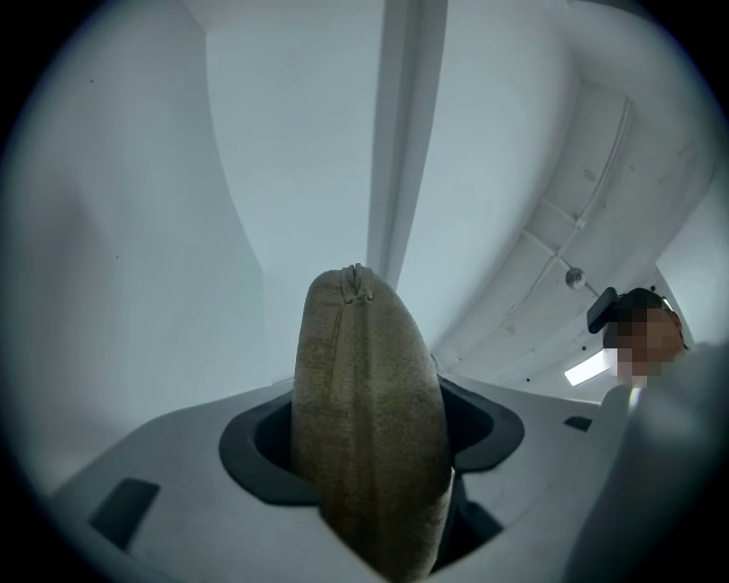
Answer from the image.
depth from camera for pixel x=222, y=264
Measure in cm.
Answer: ~40.6 cm.
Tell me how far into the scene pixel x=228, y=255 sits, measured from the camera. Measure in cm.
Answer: ~45.0 cm.
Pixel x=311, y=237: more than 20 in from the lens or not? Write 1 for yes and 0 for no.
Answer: 1
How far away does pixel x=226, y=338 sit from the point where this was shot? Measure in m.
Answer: ~0.355 m.
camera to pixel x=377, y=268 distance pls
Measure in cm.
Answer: ~113.1 cm.
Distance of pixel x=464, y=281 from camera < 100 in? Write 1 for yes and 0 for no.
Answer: 1
